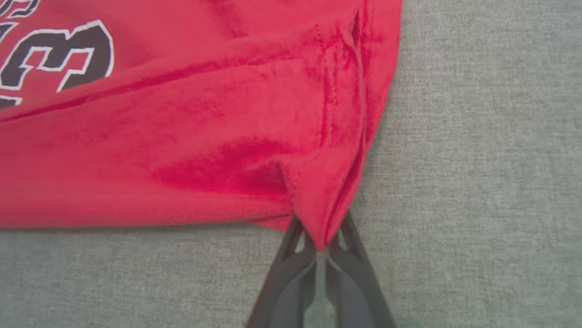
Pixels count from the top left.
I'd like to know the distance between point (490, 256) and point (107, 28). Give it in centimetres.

19.2 centimeters

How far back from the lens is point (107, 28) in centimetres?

16.7 centimeters

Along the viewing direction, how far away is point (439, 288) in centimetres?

9.8 centimeters

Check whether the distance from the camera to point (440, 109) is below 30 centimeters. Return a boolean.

true

